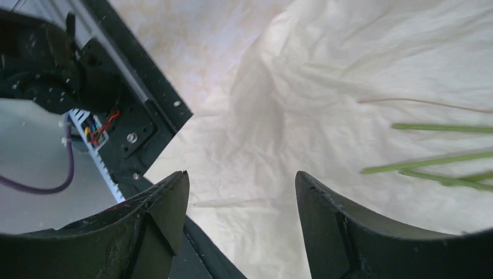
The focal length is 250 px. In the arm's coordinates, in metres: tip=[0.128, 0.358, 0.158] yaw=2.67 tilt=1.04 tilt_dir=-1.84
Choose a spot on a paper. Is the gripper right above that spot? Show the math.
Paper: pixel (345, 52)
Spot straight below the gripper: (284, 176)
Gap right in the image ≈ 0.073 m
Gap up in the image ≈ 0.137 m
Image right, in the arm's axes = (cos(yaw), sin(yaw)) = (cos(2.67), sin(2.67)) = (-0.891, 0.454)
Image up, in the arm's axes = (-sin(yaw), cos(yaw)) = (-0.454, -0.891)
Move = gap right × image right + gap up × image up = 0.073 × (-0.891, 0.454) + 0.137 × (-0.454, -0.891) = (-0.127, -0.089) m
New position = tip + move = (0.128, 0.358) + (-0.127, -0.089) = (0.001, 0.269) m
Distance to move = √((-0.127)² + (-0.089)²) = 0.155 m
Lined up (within 0.02 m)? 0.155 ≥ 0.02, so no
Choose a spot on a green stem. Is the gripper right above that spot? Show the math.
Green stem: pixel (444, 179)
Spot straight below the gripper: (284, 176)
Gap right in the image ≈ 0.153 m
Gap up in the image ≈ -0.004 m
Image right, in the arm's axes = (cos(yaw), sin(yaw)) = (cos(2.67), sin(2.67)) = (-0.891, 0.454)
Image up, in the arm's axes = (-sin(yaw), cos(yaw)) = (-0.454, -0.891)
Move = gap right × image right + gap up × image up = 0.153 × (-0.891, 0.454) + (-0.004) × (-0.454, -0.891) = (-0.135, 0.073) m
New position = tip + move = (0.128, 0.358) + (-0.135, 0.073) = (-0.007, 0.431) m
Distance to move = √((-0.135)² + 0.073²) = 0.153 m
Lined up (within 0.02 m)? 0.153 ≥ 0.02, so no
